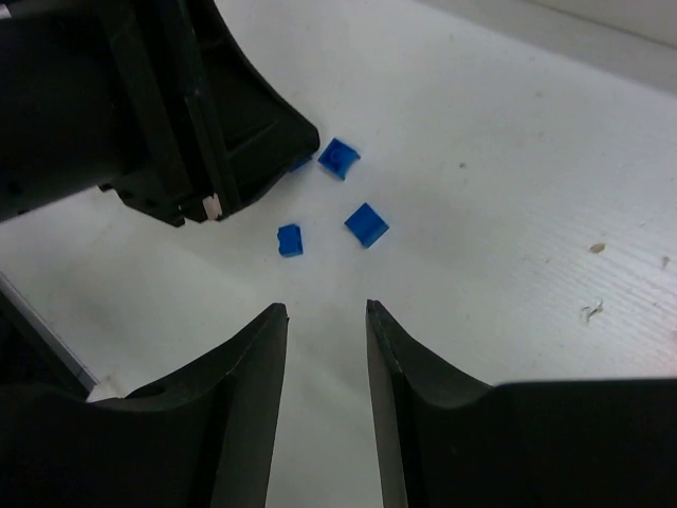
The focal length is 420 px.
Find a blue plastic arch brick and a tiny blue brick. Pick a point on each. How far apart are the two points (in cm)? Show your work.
Blue plastic arch brick: pixel (288, 233), depth: about 22.6 cm
Tiny blue brick: pixel (365, 224), depth: about 21.0 cm
Gap in the image plane: about 4.1 cm
Depth gap = 22.6 - 21.0 = 1.6 cm
Distance = sqrt(gap in the image plane^2 + depth gap^2) = sqrt(4.1^2 + 1.6^2) = 4.4 cm
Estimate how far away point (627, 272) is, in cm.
17.1
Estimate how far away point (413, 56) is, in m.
0.226
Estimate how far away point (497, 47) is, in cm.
21.0
